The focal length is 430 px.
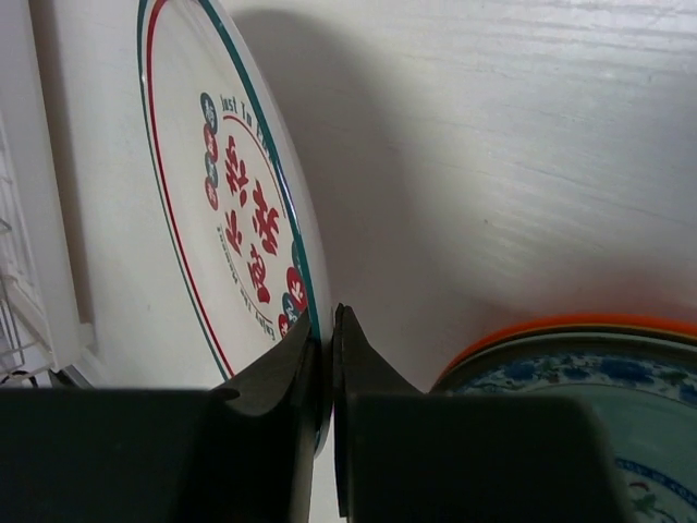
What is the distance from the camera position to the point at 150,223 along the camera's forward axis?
29.6 cm

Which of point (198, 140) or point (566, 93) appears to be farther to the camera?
point (198, 140)

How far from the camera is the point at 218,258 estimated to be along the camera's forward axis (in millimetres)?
240

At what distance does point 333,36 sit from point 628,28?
0.097m

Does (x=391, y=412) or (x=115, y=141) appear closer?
(x=391, y=412)

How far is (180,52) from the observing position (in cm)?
18.9

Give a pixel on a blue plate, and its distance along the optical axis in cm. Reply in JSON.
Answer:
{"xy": [610, 403], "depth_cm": 12.6}

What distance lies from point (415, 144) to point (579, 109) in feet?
0.178

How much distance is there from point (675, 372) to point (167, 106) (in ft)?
0.777

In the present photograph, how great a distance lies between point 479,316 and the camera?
0.161 m

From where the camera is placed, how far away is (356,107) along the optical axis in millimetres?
165

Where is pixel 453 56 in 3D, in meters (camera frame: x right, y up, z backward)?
(0.034, 0.068, -0.136)

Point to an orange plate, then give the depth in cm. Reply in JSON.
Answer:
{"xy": [588, 324], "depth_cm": 11.7}

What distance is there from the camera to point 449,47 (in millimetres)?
136

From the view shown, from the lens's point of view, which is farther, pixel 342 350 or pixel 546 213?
pixel 546 213

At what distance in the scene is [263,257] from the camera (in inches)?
7.70

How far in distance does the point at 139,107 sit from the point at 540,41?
0.231m

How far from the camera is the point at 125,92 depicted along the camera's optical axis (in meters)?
0.262

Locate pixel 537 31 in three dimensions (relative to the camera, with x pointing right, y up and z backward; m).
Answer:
(0.054, 0.067, -0.120)
